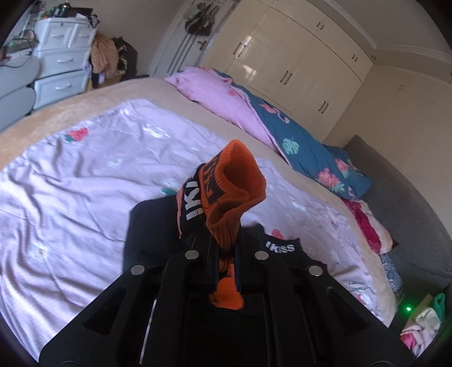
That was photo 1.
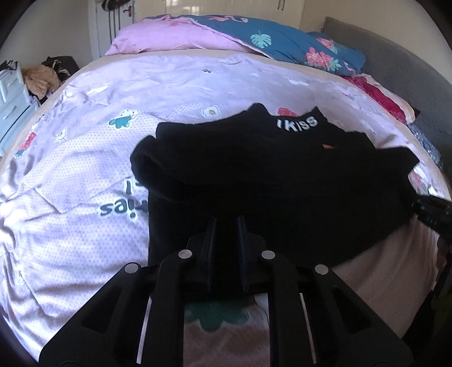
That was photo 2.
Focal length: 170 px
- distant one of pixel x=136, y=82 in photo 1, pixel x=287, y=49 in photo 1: pixel x=287, y=49 in photo 1
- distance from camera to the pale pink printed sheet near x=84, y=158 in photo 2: 181 mm
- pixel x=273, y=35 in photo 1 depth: 1796 mm
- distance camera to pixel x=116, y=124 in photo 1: 422 mm
